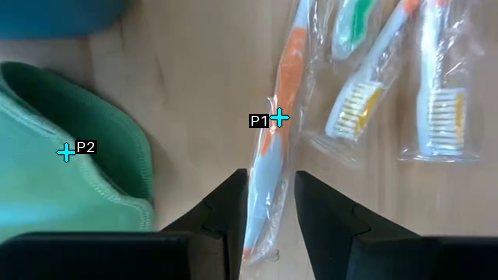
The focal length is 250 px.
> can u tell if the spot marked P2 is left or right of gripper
left
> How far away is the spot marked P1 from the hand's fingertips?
3.4 centimeters
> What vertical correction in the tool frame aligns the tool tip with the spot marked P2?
1.5 centimeters up
